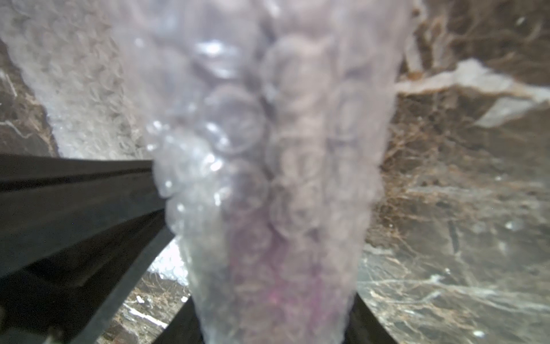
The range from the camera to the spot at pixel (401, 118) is 2.9 inches.
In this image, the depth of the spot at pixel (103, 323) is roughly 2.8 inches.
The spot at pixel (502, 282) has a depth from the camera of 3.4 inches.
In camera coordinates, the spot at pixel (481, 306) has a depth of 3.6 inches.
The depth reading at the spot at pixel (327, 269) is 2.9 inches.
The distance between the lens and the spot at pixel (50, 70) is 4.3 inches.
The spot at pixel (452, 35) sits 2.4 inches from the camera.
